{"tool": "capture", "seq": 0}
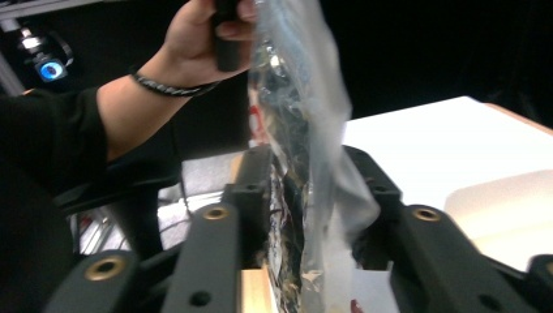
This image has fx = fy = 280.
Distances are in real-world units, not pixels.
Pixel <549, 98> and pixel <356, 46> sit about 97.5 cm from each other.
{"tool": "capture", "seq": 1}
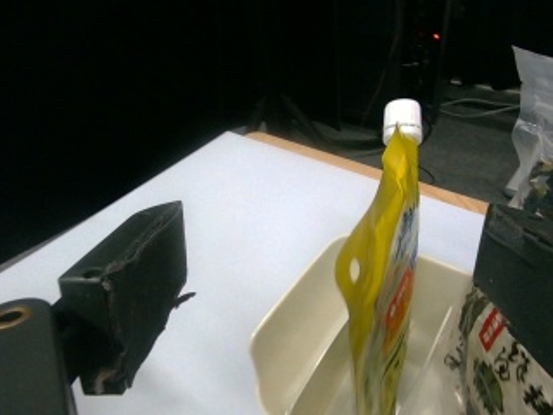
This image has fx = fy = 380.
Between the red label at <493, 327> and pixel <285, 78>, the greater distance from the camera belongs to pixel <285, 78>.
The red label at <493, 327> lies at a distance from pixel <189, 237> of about 34.2 cm.
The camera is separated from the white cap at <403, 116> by 19.4 cm.
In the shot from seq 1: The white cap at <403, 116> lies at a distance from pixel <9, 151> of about 100.0 cm.
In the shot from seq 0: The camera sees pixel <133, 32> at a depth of 99.2 cm.
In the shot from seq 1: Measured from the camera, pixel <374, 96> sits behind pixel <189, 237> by 104.7 cm.
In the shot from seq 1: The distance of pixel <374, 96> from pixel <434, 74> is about 38.5 cm.
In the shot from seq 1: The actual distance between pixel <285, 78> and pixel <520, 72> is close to 147.8 cm.
